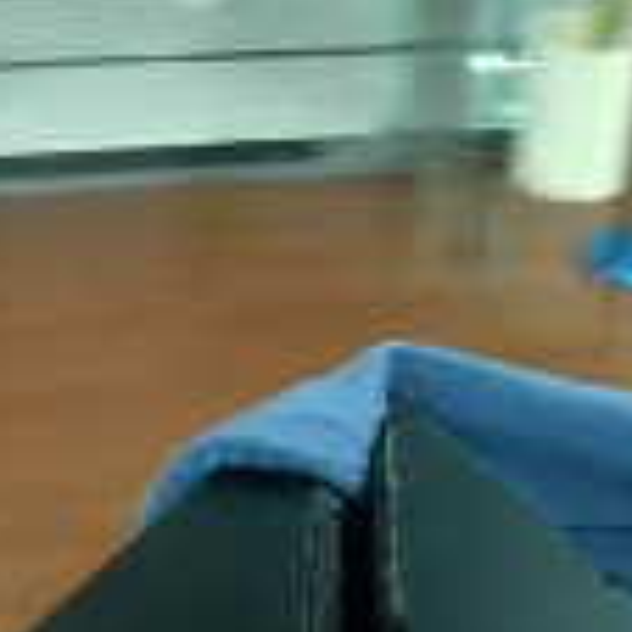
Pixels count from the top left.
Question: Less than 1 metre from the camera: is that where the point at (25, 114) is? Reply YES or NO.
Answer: NO.

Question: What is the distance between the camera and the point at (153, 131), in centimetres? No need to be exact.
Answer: Depth: 211 centimetres.

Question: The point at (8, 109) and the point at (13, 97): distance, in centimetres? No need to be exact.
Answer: My estimate is 2 centimetres.

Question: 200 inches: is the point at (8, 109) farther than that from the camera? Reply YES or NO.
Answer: NO.

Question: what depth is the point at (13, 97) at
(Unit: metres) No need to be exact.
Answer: 2.02 metres from the camera.

